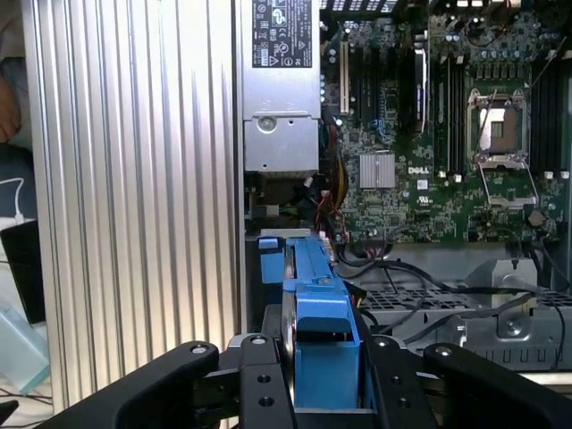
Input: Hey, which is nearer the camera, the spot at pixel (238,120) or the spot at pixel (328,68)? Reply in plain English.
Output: Between the spot at pixel (238,120) and the spot at pixel (328,68), the one more in the foreground is the spot at pixel (238,120).
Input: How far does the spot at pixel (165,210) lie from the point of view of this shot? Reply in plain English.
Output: The spot at pixel (165,210) sits 47.5 centimeters from the camera.
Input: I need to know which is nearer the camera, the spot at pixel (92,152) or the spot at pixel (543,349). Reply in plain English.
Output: Of the spot at pixel (92,152) and the spot at pixel (543,349), the lower depth value goes to the spot at pixel (543,349).
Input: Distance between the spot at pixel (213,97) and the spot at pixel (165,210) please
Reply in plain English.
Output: The distance separating the spot at pixel (213,97) and the spot at pixel (165,210) is roughly 16.3 centimeters.
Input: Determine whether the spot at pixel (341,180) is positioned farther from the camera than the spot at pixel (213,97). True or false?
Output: false
